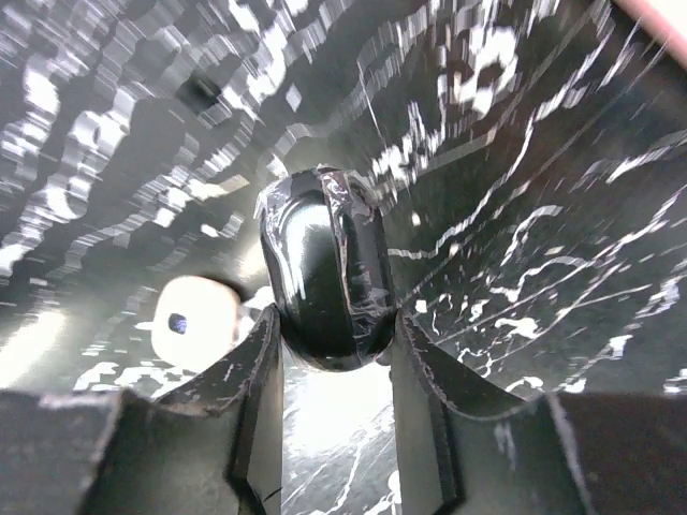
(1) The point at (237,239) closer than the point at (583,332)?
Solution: No.
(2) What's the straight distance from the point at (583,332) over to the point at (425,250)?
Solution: The distance is about 9.2 cm.
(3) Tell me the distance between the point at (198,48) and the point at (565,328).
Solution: Close to 26.9 cm.
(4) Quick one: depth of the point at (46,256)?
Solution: Close to 28.2 cm.
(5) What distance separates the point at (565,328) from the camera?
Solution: Somewhere near 22.1 cm.
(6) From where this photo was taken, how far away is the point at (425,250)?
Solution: Somewhere near 23.4 cm.
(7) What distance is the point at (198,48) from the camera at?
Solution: Somewhere near 25.8 cm.
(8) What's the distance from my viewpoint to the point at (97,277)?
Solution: Estimated at 27.5 cm.
